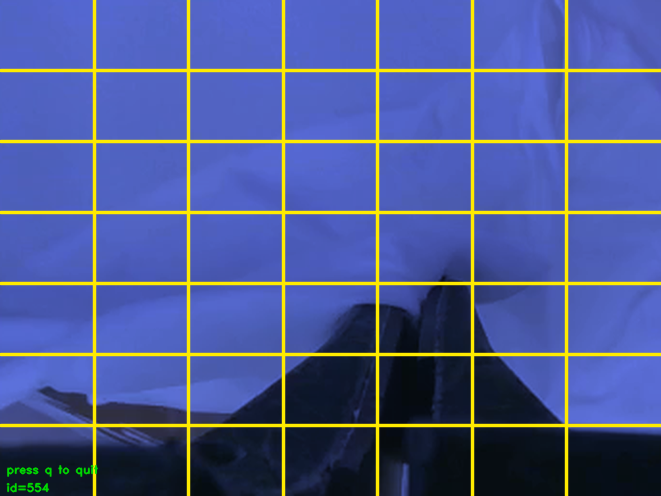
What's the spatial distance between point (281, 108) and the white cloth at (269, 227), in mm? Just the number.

62

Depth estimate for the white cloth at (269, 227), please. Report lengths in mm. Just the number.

420

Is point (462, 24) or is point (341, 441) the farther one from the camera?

point (462, 24)

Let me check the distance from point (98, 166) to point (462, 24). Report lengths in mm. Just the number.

208

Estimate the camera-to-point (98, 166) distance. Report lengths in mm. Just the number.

459

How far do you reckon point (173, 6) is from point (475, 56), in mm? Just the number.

172

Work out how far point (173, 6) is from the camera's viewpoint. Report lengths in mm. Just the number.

459

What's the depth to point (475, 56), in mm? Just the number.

398

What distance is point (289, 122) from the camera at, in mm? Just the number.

426

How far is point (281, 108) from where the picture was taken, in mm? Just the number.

429

